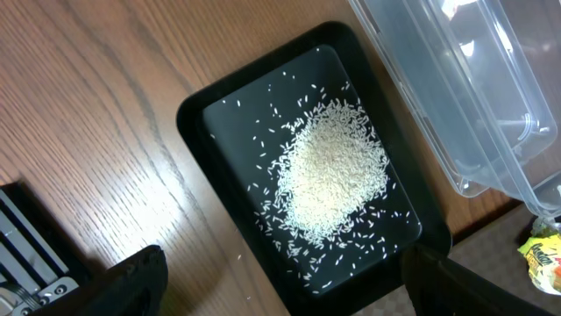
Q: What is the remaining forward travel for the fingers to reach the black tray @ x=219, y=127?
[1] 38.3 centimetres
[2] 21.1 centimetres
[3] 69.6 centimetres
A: [2] 21.1 centimetres
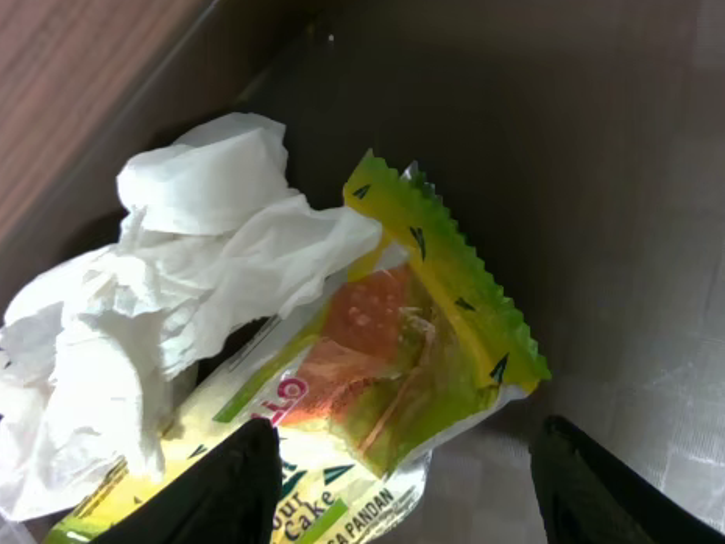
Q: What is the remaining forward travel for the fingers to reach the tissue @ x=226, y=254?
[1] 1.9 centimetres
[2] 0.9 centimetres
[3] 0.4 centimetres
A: [1] 1.9 centimetres
